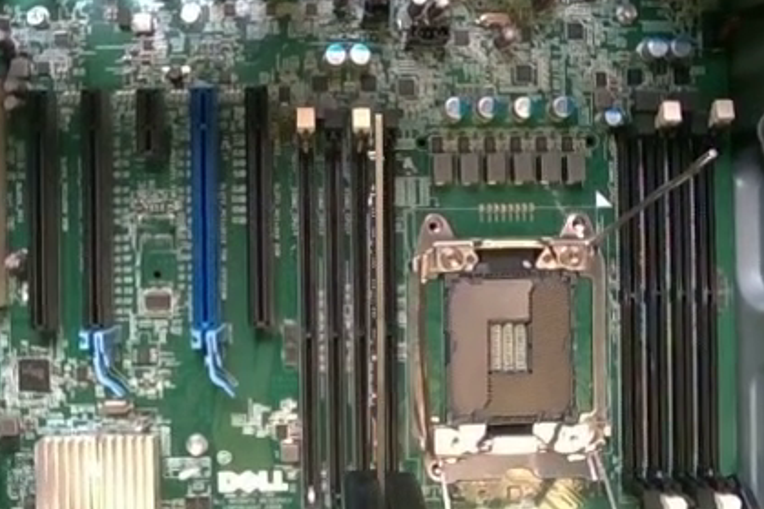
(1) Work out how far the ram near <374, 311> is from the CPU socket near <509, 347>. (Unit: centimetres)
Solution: 5.4
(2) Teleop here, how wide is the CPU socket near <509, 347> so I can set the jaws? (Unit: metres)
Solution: 0.075
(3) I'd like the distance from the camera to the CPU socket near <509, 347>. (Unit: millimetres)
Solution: 278
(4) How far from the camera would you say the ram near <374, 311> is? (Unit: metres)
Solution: 0.276
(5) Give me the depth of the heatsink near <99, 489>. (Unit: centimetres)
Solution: 26.8
